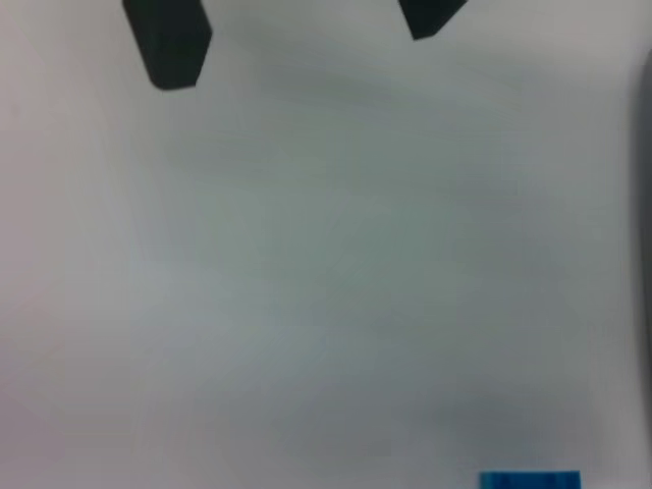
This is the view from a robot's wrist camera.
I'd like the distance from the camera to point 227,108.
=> 24.9 cm
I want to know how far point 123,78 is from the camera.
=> 24.8 cm
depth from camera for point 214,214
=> 23.3 cm
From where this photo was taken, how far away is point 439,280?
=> 23.7 cm
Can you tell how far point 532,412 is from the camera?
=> 22.4 cm
